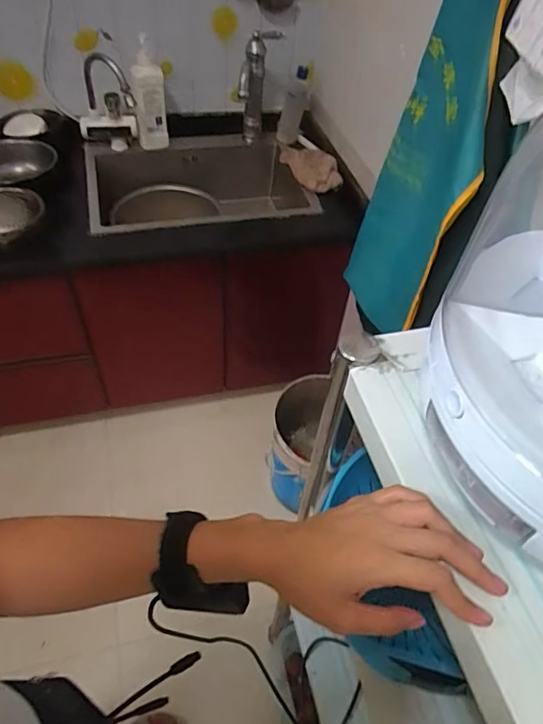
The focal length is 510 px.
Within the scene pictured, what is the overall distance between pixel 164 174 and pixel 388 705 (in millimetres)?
1389

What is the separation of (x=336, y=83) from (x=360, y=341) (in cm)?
145.0

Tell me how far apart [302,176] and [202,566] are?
123.1cm

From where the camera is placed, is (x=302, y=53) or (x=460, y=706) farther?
(x=302, y=53)

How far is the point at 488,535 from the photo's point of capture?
36.2 cm

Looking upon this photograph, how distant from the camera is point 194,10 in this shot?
1281 mm

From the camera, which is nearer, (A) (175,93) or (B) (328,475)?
(B) (328,475)

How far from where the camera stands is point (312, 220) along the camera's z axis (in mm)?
1323

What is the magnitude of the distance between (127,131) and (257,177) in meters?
0.409

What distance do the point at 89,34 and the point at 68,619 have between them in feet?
5.119

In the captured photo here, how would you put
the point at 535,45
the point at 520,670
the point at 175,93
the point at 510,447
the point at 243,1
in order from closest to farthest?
the point at 510,447, the point at 520,670, the point at 535,45, the point at 243,1, the point at 175,93

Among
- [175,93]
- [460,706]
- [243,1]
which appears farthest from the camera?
[175,93]

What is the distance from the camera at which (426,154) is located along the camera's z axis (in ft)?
2.804

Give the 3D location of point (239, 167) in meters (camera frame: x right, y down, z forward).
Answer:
(-0.100, -0.603, 1.569)

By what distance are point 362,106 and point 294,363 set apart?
34.59 inches

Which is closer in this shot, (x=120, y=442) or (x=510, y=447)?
(x=510, y=447)

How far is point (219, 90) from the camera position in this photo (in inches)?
56.57

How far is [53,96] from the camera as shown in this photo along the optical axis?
4.472 feet

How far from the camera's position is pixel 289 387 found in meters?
1.503

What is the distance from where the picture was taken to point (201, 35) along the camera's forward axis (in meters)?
1.323

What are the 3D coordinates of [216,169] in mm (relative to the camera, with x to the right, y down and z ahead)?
(-169, -587, 1544)

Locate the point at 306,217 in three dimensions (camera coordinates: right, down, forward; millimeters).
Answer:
(92, -378, 1325)

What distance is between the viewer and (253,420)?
1.713m
